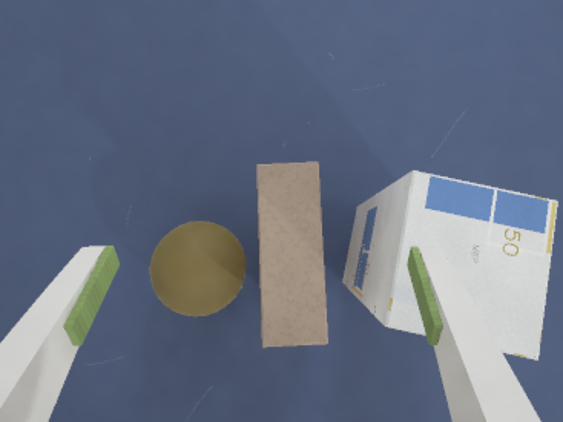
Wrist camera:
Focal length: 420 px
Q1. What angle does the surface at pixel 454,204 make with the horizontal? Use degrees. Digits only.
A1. 0

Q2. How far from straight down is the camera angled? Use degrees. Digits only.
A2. 5

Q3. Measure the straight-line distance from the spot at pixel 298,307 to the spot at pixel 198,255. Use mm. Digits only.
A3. 85

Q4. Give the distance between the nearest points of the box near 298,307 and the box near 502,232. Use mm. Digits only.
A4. 17

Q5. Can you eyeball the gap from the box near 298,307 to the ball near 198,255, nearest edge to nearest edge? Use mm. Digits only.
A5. 18

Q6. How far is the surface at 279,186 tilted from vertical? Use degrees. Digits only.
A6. 90

